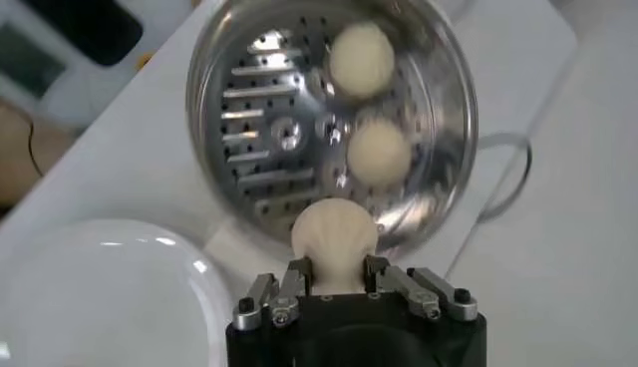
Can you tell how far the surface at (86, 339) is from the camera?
Roughly 0.404 m.
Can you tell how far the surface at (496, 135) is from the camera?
Roughly 0.580 m.
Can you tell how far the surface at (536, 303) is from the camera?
Roughly 0.405 m.
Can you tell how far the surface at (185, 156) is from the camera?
Roughly 0.471 m.
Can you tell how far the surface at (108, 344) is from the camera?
Roughly 0.408 m.
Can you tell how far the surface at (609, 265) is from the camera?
Roughly 0.372 m.
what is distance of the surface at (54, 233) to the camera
It's roughly 0.397 m from the lens.
